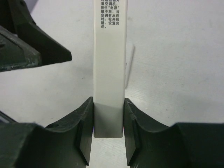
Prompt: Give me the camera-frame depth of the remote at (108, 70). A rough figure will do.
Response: About 117 millimetres.

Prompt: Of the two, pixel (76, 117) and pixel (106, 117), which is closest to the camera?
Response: Pixel (76, 117).

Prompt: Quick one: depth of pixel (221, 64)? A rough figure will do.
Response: About 306 millimetres.

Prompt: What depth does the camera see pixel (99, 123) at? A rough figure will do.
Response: About 128 millimetres.

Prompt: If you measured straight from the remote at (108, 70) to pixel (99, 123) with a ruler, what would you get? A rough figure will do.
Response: About 50 millimetres.

